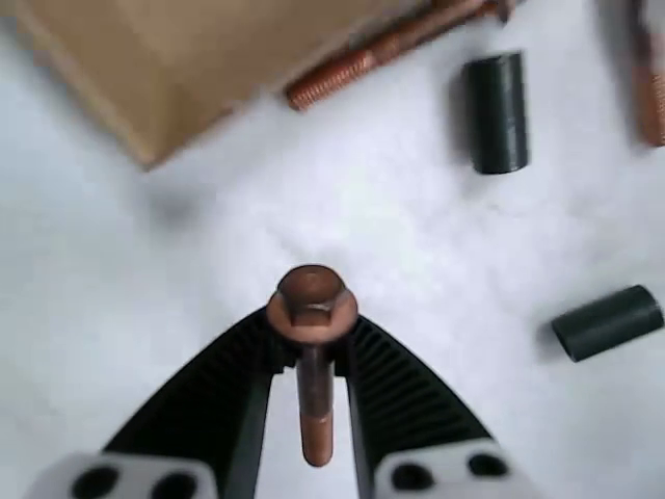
Operator: What's the depth to the spot at <621, 134> (centimeters)? Return JSON.
Robot: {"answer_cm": 15.9}
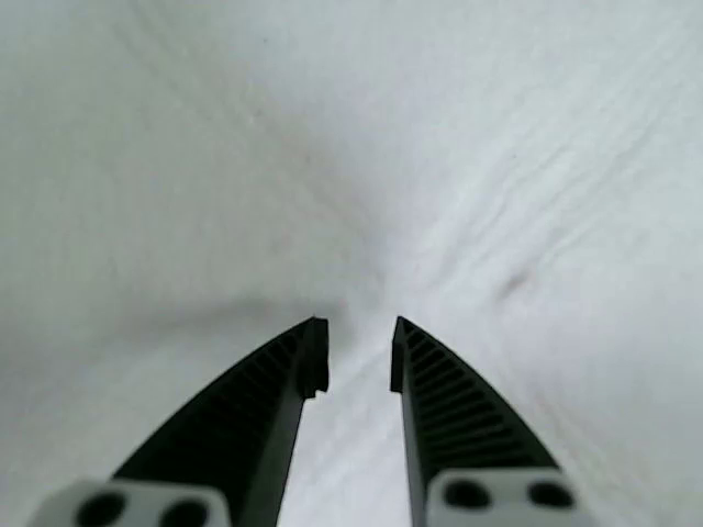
Operator: What's the depth to the spot at <197, 132> (centimeters)? Return JSON.
Robot: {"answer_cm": 13.2}
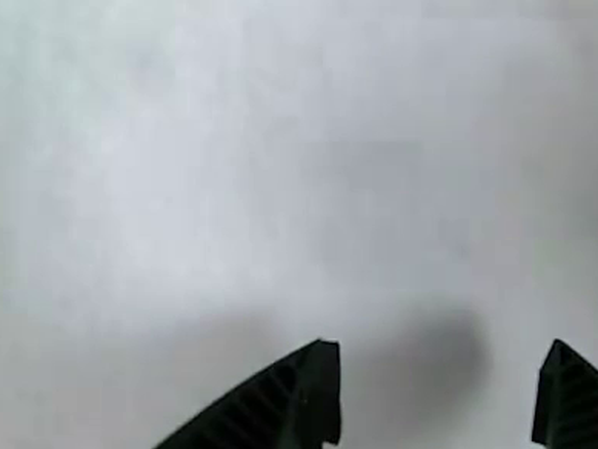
Operator: What's the depth to the spot at <445, 442> (centimeters)? Return JSON.
Robot: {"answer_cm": 13.4}
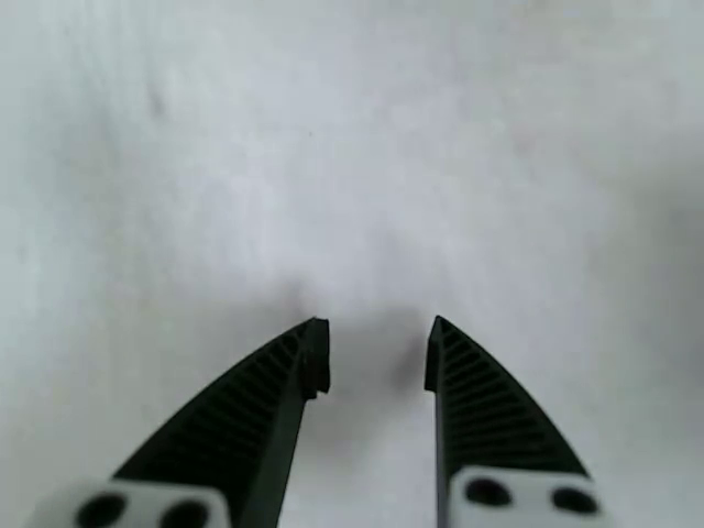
Operator: What's the depth to the spot at <369, 230> (centimeters)? Return JSON.
Robot: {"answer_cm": 13.7}
